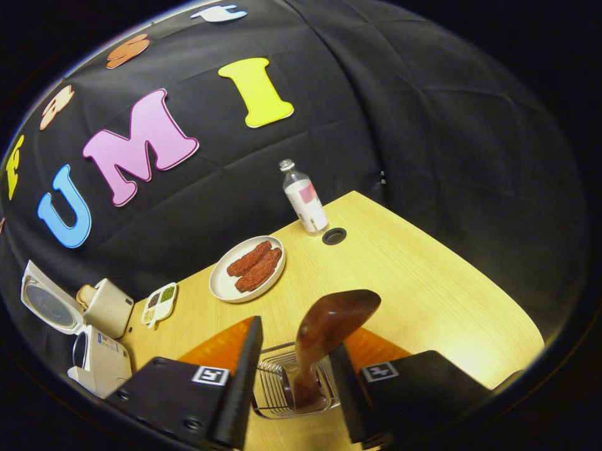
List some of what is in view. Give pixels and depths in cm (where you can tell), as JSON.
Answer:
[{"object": "toaster", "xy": [109, 307]}, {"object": "wooden spoon", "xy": [335, 317], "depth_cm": 8.8}, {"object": "holder", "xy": [276, 386]}]

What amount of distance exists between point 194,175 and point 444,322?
69.3cm

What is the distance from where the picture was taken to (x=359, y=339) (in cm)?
9.8

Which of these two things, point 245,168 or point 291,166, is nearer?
point 291,166

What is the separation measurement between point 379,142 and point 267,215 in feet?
1.791

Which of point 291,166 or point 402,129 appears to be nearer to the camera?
point 291,166

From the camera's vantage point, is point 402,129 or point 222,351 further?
point 402,129

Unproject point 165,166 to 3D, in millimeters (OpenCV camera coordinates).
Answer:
(-398, -203, 474)

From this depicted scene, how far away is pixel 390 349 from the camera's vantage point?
0.082 m

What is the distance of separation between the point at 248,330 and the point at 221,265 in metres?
0.416

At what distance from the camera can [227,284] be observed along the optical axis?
43.7 cm

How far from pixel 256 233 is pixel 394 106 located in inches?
27.79

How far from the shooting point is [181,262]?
24.12 inches

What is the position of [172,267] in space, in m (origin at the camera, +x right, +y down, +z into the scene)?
(-0.461, 0.171, 0.606)

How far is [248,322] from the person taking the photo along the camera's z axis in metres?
0.123

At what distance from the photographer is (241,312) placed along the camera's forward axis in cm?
35.4

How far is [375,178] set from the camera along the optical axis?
801mm

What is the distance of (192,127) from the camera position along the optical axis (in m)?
0.461
